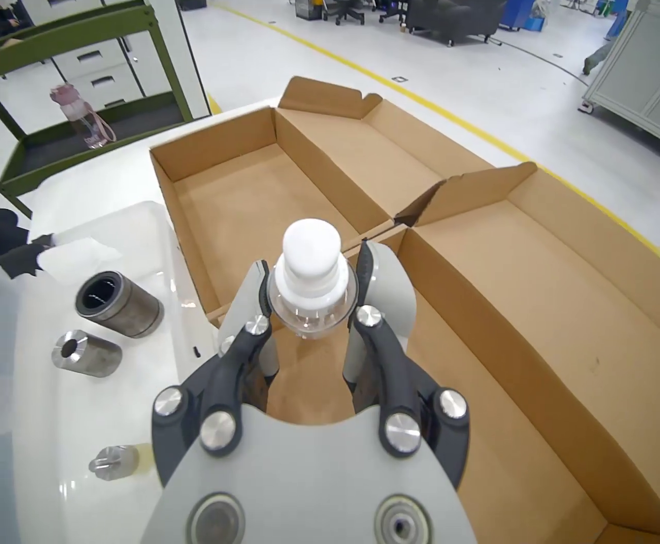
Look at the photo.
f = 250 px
Question: Estimate how far from the lens the point at 218,166 is. In centimetres, please. Number only.
Answer: 43.3

Question: Of the point at 523,340 and the point at 340,12, which one is farther from the camera?
Answer: point at 340,12

Question: Does the gap between the lens and the point at 512,84 exceed 100 cm?
Answer: yes

Question: Estimate depth: the point at 399,69. In centimetres, please. Number only.
Answer: 204.7

